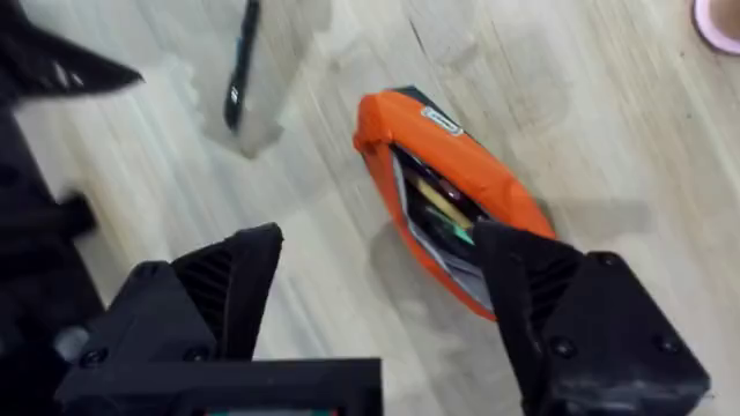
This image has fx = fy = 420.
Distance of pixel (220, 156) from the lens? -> approximately 44.8 cm
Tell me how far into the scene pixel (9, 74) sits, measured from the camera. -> approximately 21.8 cm
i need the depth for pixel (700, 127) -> approximately 36.3 cm
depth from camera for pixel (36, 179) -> approximately 49.3 cm
